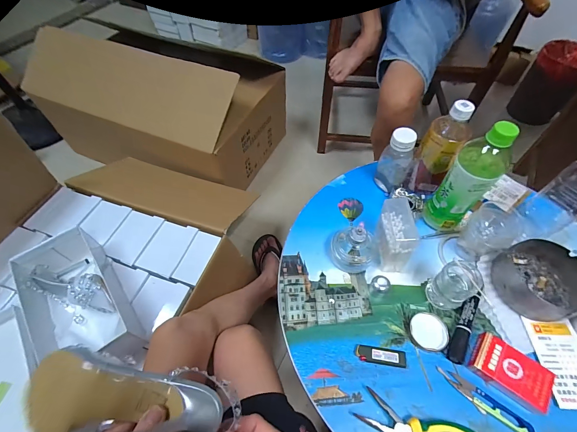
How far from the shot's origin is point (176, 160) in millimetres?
1048

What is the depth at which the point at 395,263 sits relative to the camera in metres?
0.49

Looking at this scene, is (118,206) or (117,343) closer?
(117,343)

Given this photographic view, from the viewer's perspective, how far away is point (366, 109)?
1538 millimetres

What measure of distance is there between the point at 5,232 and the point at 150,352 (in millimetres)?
632

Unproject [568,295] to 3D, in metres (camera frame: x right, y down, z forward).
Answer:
(0.439, 0.124, 0.455)

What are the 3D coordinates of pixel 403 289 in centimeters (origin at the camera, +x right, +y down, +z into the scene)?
(18.7, 11.9, 47.2)

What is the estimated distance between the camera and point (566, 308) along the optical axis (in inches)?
17.67

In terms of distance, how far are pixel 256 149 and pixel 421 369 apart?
0.99 m

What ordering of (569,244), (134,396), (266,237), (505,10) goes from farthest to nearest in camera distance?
(505,10) > (266,237) > (569,244) > (134,396)

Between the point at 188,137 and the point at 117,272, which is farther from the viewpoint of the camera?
the point at 188,137

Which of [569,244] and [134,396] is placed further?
[569,244]

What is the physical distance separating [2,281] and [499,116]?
2.18 metres

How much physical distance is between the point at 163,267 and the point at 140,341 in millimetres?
168

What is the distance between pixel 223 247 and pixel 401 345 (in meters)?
0.46

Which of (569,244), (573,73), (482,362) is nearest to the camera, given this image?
(482,362)

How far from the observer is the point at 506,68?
5.221ft

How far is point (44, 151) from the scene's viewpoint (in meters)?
1.37

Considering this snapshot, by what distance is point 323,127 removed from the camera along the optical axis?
4.115 feet

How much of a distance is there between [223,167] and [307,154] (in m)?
0.54

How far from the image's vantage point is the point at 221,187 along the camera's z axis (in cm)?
103.4

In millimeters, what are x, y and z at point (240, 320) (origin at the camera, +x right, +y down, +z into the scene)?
(-118, 253, 705)

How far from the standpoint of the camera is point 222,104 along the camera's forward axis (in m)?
1.17
